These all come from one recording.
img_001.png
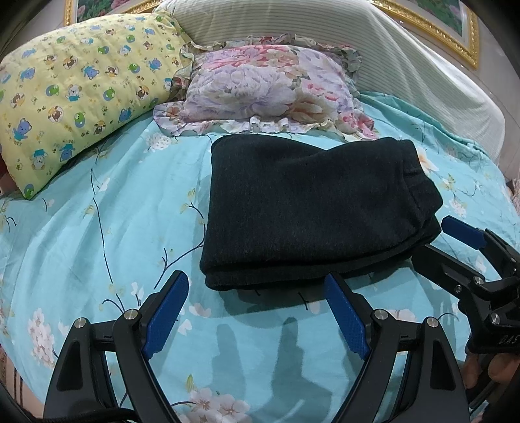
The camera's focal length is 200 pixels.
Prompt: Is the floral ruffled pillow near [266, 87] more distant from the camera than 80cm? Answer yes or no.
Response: no

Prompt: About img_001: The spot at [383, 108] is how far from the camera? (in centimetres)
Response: 38.8

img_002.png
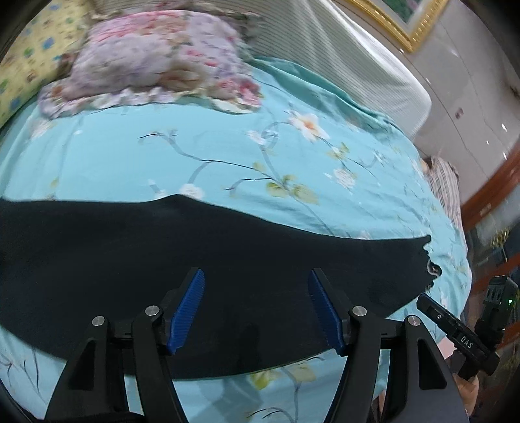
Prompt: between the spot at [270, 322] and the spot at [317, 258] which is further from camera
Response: spot at [317, 258]

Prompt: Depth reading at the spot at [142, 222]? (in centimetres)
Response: 17.0

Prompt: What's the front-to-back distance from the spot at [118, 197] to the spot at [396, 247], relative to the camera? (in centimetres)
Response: 10.7

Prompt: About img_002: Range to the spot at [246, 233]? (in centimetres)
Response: 21.0

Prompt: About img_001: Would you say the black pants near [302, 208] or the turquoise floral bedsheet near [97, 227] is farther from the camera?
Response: turquoise floral bedsheet

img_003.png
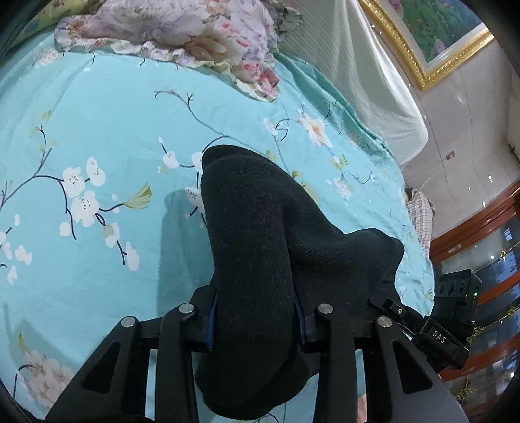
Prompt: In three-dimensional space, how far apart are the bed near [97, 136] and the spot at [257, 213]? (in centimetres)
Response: 16.4

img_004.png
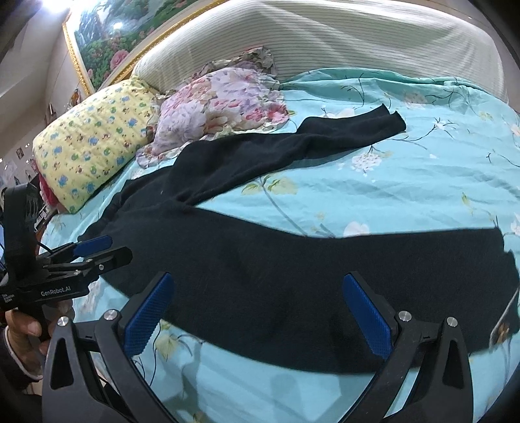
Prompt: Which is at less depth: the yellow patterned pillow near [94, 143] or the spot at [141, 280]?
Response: spot at [141, 280]

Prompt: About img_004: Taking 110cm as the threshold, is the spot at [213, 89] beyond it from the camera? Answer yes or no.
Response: no

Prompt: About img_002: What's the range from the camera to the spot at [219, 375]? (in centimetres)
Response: 13.0

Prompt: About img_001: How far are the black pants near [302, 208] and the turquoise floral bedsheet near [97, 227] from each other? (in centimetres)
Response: 22.3

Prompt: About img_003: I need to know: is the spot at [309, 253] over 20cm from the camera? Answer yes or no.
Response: no

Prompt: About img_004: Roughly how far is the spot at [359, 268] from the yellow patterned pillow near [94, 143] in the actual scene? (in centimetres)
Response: 73.9

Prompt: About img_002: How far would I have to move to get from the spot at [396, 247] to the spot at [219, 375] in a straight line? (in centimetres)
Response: 33.5

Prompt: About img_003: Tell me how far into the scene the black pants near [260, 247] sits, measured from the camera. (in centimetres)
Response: 9.7

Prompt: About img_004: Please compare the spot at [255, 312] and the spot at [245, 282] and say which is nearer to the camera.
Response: spot at [255, 312]

